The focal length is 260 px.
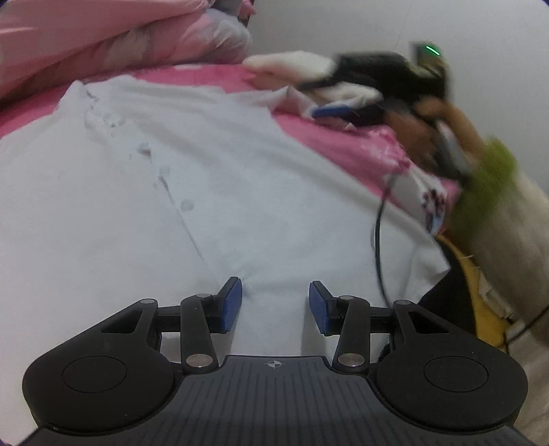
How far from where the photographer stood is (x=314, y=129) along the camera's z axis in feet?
1.58

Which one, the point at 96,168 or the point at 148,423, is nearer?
the point at 148,423

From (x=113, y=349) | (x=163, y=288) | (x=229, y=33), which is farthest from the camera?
(x=229, y=33)

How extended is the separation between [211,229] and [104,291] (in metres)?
0.10

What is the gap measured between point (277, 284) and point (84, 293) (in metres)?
0.13

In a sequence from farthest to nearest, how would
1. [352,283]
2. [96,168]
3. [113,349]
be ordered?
[96,168]
[352,283]
[113,349]

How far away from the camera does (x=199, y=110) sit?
37.0cm

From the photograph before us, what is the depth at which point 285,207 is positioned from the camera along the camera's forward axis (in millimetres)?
243

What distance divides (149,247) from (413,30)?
169.2 centimetres

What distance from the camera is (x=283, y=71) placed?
1.857 feet

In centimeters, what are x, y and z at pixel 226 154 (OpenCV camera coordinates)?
(-5.7, -8.5, 29.4)

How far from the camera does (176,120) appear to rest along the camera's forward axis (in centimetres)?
33.2

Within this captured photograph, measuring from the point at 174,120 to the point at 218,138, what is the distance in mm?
81

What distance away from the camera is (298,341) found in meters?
0.14

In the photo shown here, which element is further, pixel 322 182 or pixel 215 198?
pixel 322 182

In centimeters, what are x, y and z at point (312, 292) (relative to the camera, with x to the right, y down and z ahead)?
(2.1, 3.7, 14.2)

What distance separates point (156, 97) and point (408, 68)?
0.42 metres

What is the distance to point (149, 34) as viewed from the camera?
47.7 centimetres

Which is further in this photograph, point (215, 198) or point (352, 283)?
point (215, 198)

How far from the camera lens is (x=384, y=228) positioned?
0.26 m

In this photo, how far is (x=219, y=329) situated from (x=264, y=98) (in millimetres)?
477

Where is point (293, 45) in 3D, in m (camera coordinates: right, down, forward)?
(0.138, -1.384, 1.612)

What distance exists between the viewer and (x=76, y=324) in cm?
11.5
